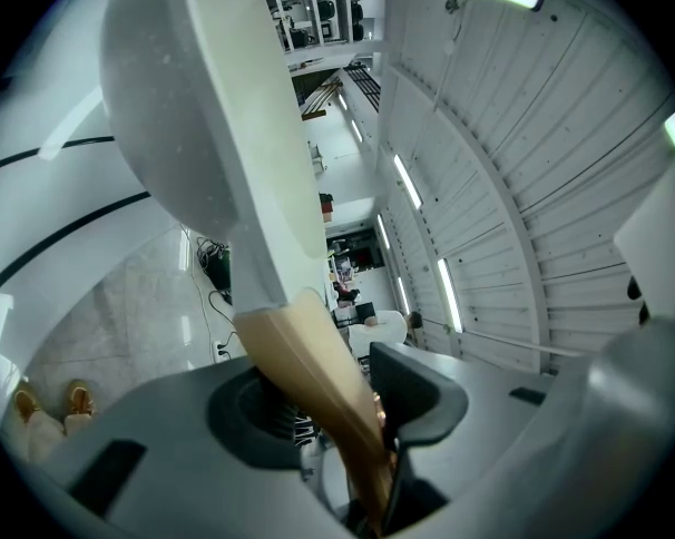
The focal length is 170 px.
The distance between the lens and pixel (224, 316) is 3.6 feet.
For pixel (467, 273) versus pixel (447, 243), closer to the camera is pixel (467, 273).
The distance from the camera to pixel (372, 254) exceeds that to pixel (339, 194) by 3.0 feet.
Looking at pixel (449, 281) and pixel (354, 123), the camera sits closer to pixel (449, 281).
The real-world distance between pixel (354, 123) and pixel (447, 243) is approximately 14.4 feet.
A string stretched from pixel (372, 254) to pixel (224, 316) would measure 15.7 feet.
